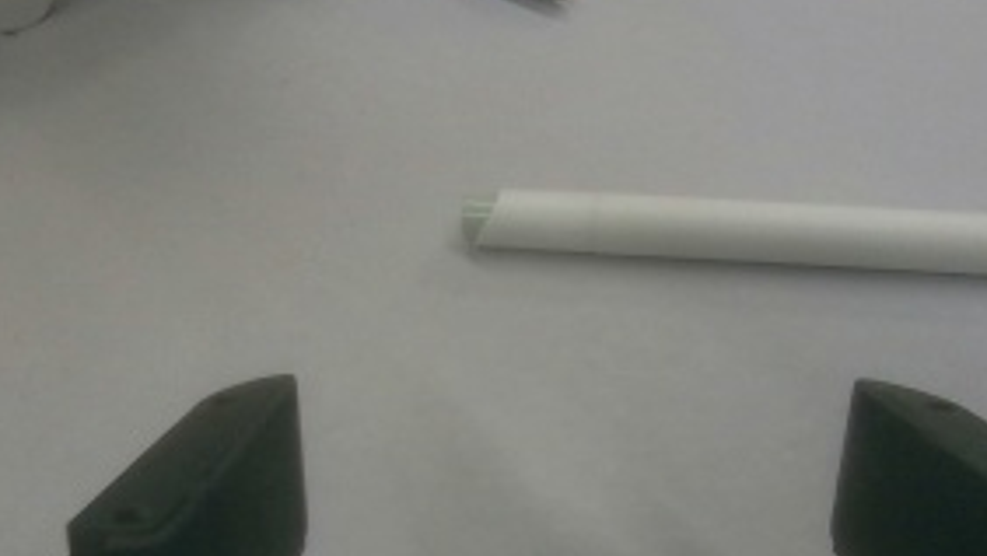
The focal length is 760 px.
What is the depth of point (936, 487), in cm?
7.9
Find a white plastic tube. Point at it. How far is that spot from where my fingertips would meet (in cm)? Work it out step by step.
Where the fingertips would meet: pixel (563, 411), depth ≈ 11.2 cm
White plastic tube: pixel (572, 222), depth ≈ 16.1 cm
Ahead = object depth - fingertip depth = 16.1 - 11.2 = 4.9 cm
Right of the fingertips ≈ 0.6 cm
Down from the fingertips ≈ -3.7 cm
Total distance = √(ahead² + right² + down²) = √(4.9² + 0.6² + (-3.7)²) = 6.2 cm
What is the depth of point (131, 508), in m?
0.066
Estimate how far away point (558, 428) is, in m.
0.145
